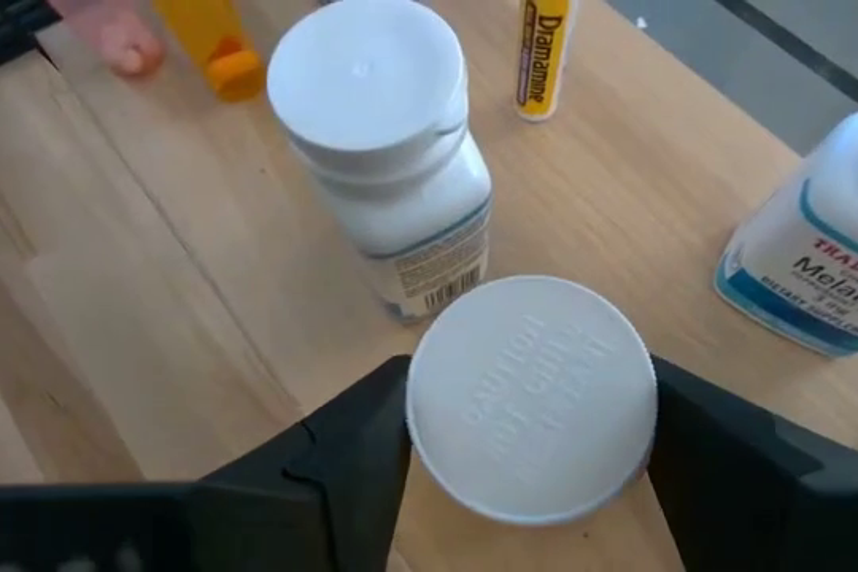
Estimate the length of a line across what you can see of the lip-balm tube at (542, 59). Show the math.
Physical size ≈ 1.5 cm
Edge pixels: (520, 58), (564, 61)
Apparent size = √((564 - 520)² + (61 - 58)²) = 44 px
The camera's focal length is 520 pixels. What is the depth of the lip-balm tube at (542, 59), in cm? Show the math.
Depth = focal length × physical size / apparent size = 520 × 1.5 / 44 = 17.7 cm
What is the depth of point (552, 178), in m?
0.19
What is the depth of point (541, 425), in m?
0.09
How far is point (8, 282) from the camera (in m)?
0.33
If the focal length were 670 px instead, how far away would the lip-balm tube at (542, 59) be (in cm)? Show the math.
Depth = focal length × physical size / apparent size = 670 × 1.5 / 44 = 22.8 cm
